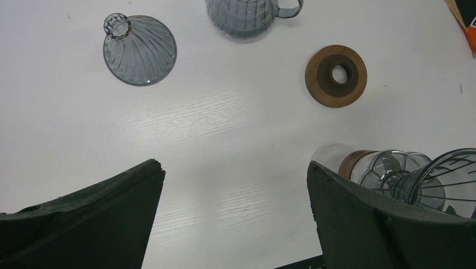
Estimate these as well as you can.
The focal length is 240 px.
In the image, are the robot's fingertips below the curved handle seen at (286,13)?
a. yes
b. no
a. yes
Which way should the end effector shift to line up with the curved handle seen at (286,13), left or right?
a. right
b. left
a. right
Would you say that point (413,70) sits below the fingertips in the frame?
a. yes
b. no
b. no
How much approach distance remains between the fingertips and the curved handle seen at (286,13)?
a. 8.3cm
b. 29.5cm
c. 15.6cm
b. 29.5cm
